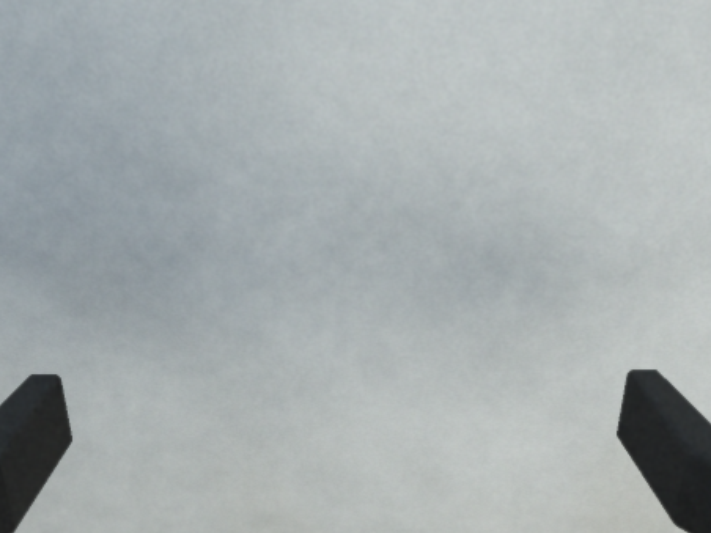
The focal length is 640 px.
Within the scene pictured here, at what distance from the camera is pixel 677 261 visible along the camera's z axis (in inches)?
5.27

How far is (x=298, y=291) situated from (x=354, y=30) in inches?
2.50

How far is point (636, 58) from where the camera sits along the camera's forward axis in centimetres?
10.6

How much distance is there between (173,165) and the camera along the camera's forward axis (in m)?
0.129

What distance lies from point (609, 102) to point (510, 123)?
0.017 m

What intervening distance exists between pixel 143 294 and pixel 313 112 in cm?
6.7

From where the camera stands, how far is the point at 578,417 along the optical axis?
0.172m

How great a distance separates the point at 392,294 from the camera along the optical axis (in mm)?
148

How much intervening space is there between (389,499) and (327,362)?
68mm

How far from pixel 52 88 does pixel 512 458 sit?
151 millimetres

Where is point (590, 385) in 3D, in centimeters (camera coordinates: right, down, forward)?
(5.9, 3.0, 16.3)

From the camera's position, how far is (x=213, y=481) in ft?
0.693

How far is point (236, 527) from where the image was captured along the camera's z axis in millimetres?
231

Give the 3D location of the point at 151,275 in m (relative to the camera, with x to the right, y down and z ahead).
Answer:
(-0.048, 0.002, 0.150)

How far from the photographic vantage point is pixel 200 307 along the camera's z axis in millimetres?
156

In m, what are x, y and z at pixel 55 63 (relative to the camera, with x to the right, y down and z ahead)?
(-0.054, -0.037, 0.116)

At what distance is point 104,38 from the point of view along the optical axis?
0.112 metres
